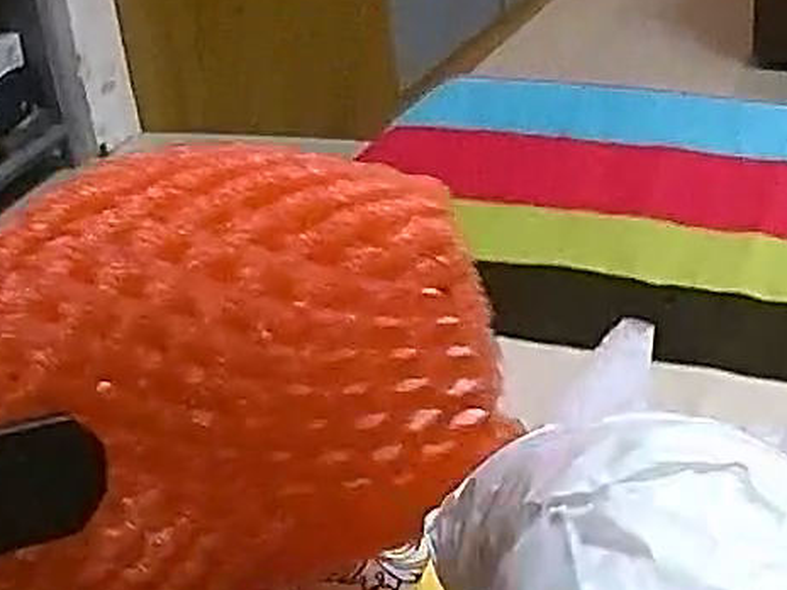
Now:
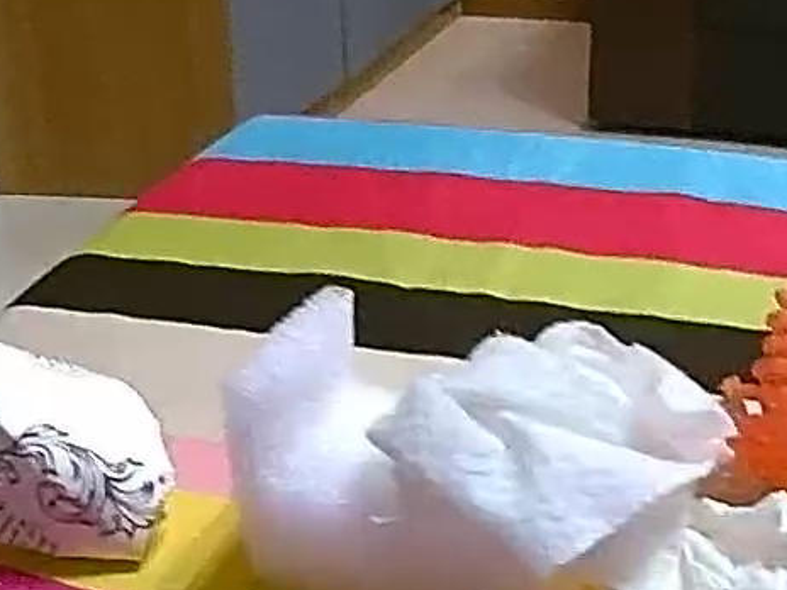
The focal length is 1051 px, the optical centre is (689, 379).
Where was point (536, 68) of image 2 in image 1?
[695, 1]
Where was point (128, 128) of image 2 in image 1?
[279, 65]
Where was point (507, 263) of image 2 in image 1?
[759, 257]
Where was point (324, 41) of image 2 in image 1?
out of view
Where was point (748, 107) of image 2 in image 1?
out of view
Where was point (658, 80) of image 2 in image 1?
out of view
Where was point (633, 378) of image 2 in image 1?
out of view
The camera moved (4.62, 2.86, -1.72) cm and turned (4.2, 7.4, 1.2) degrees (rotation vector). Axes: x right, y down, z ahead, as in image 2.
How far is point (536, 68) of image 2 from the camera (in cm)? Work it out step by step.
Match in image 1: (695, 1)
Lens distortion: too large to triangulate
Depth ≈ 210.5 cm
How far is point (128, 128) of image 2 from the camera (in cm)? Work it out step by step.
Match in image 1: (279, 65)
Lens distortion: too large to triangulate
Depth ≈ 139.8 cm
